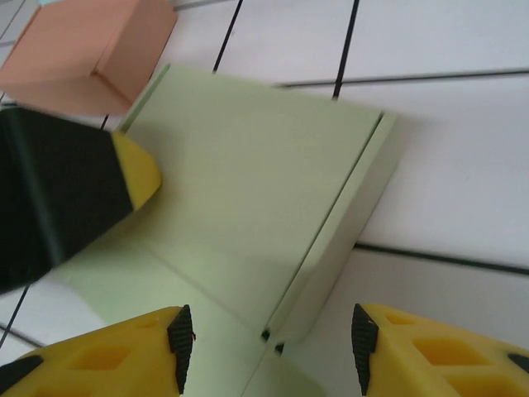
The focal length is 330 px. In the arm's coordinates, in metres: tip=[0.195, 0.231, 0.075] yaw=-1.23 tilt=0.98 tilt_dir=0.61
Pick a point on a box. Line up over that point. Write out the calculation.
Box: at (83, 58)
Where the gripper would land: (327, 337)
Error right in the picture ≈ -0.157 m
Error up in the picture ≈ 0.203 m
Picture right, in the arm's axes = (cos(yaw), sin(yaw)) = (cos(-1.23), sin(-1.23)) = (0.334, -0.942)
Picture up, in the arm's axes = (-sin(yaw), cos(yaw)) = (0.942, 0.334)
Move = error right × picture right + error up × picture up = -0.157 × (0.334, -0.942) + 0.203 × (0.942, 0.334) = (0.139, 0.216) m
New position = tip + move = (0.195, 0.231) + (0.139, 0.216) = (0.334, 0.447) m
Length of the move = √(0.139² + 0.216²) = 0.257 m
Lined up before the move (within 0.02 m)? 0.257 ≥ 0.02, so no
